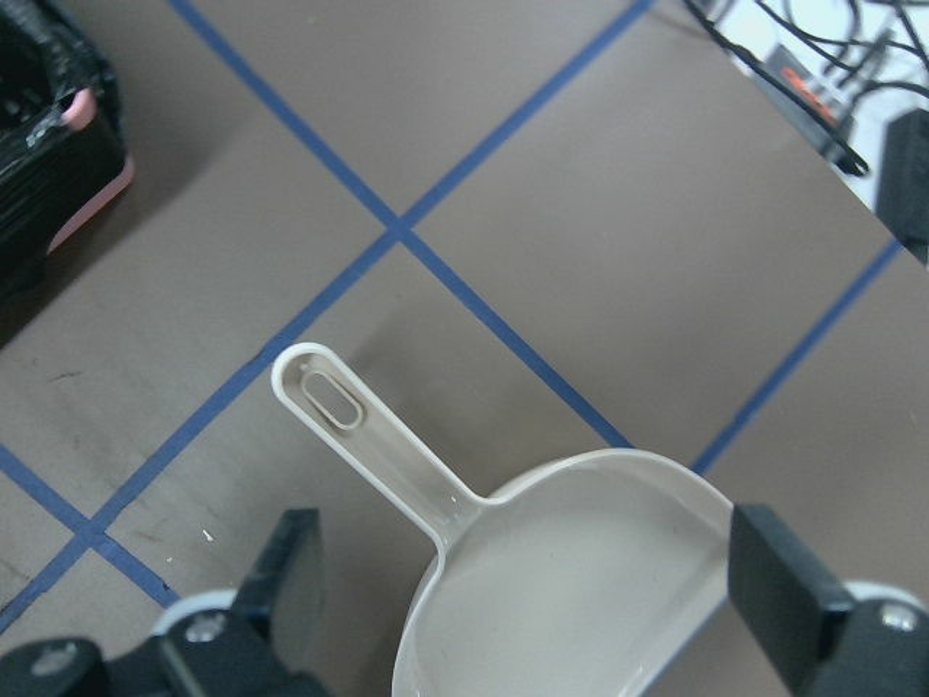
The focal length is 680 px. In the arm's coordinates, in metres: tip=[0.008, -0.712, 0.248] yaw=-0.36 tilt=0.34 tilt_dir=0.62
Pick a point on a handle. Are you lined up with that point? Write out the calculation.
Handle: pixel (311, 378)
Spot straight below the gripper: (425, 442)
Error right in the image ≈ -0.067 m
Error up in the image ≈ 0.038 m
Image right, in the arm's axes = (cos(yaw), sin(yaw)) = (cos(-0.36), sin(-0.36)) = (0.936, -0.352)
Image up, in the arm's axes = (-sin(yaw), cos(yaw)) = (0.352, 0.936)
Move = error right × image right + error up × image up = -0.067 × (0.936, -0.352) + 0.038 × (0.352, 0.936) = (-0.049, 0.059) m
Target = tip + move = (0.008, -0.712) + (-0.049, 0.059) = (-0.041, -0.653) m
Distance to move = √((-0.049)² + 0.059²) = 0.077 m
Lined up (within 0.02 m)? 0.077 ≥ 0.02, so no
